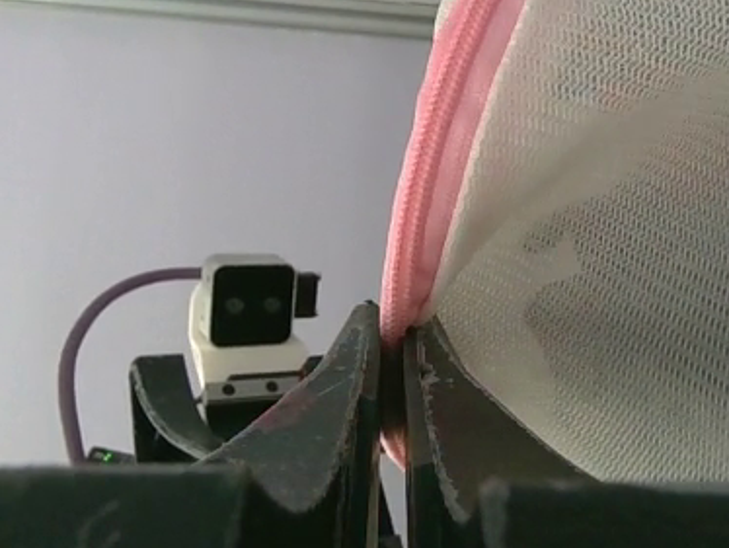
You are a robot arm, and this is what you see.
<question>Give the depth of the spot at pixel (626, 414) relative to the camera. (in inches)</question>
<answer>5.0 in.</answer>
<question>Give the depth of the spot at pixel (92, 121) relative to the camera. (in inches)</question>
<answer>30.3 in.</answer>
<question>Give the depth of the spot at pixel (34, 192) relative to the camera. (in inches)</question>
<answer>30.1 in.</answer>
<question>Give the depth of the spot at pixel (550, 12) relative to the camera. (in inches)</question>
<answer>4.7 in.</answer>
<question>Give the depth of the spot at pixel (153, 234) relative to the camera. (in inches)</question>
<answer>30.6 in.</answer>
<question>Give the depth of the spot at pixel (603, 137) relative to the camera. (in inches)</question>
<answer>4.8 in.</answer>
